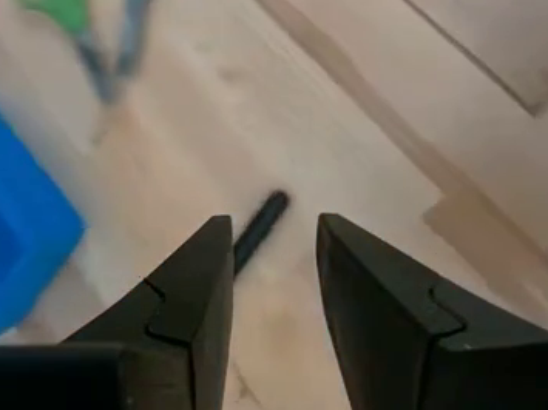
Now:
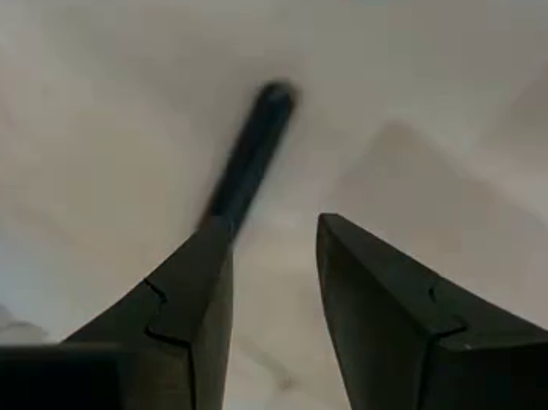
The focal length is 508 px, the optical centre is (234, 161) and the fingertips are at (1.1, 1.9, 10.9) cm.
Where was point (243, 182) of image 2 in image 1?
[249, 237]
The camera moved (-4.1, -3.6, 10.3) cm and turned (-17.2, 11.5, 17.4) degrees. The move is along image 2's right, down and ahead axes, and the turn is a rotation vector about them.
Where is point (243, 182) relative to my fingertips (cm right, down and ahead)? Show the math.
Same point in image 1: (249, 237)
Lens distortion: small
Without the rotation = (249, 237) rotated by (17.2, -11.5, -17.4) degrees = (146, 93)
Shift in x = 146 − 243 = -97 px
Pixels from centre = 146 − 234 = -88 px
Depth = (focal length × move right − pixels from centre × move ahead) ÷ shift = (508 × (-4.1) − (-88) × 10.3) ÷ (-97) = (-2082.8 − (-906.4)) ÷ (-97) = -1176.4 ÷ (-97) = 12.1 cm
Right of the camera = (x − centre x) × depth ÷ focal length = (243 − 234) × 12.1 ÷ 508 = 0.2 cm
Down from the camera = (y − centre y) × depth ÷ focal length = (182 − 161) × 12.1 ÷ 508 = 0.5 cm
From the fingertips = (right, down, depth) − fingertips = (0.2, 0.5, 12.1) − (1.1, 1.9, 10.9) = (-0.9, -1.4, 1.2) cm
Would closing now pinch that exact spot? no
